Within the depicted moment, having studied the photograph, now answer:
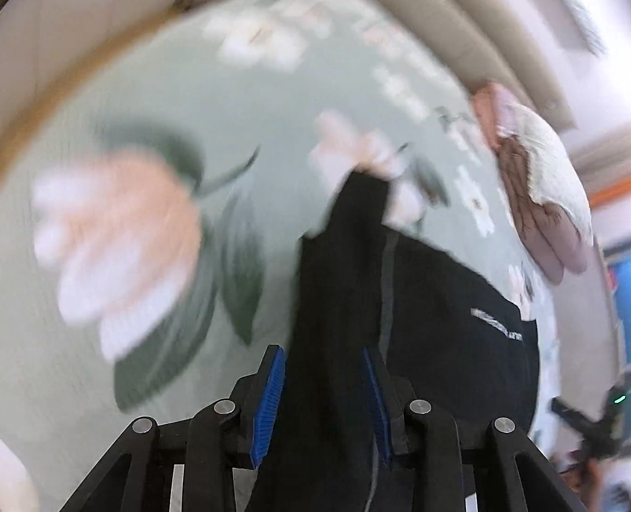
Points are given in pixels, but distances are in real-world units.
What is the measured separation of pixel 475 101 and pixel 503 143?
0.396 m

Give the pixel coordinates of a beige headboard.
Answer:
(446, 22)

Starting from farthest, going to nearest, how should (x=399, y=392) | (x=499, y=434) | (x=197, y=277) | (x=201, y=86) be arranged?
1. (x=201, y=86)
2. (x=197, y=277)
3. (x=399, y=392)
4. (x=499, y=434)

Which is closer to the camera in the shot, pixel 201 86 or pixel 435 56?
pixel 201 86

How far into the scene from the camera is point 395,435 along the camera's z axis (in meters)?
0.064

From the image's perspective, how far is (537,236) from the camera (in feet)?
2.654

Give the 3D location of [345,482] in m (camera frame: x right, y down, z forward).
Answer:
(0.016, 0.132, 0.124)

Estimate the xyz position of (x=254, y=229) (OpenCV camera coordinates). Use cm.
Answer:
(-5.1, -2.2, 23.1)

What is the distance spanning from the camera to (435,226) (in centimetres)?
42.2

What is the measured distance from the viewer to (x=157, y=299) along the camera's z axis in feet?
0.551

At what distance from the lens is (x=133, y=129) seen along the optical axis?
0.628 feet

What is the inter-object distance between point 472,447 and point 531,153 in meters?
1.277

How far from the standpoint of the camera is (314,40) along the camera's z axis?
0.440m

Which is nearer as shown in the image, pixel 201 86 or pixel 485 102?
pixel 201 86

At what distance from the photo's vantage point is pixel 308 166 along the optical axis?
294 millimetres

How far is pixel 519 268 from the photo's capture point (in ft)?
2.311

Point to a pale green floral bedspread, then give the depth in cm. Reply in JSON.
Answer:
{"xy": [158, 104], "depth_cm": 21.2}

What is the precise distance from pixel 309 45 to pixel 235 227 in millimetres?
422

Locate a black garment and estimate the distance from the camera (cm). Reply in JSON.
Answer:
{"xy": [423, 332], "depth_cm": 19.9}

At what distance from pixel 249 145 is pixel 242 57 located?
16.9cm
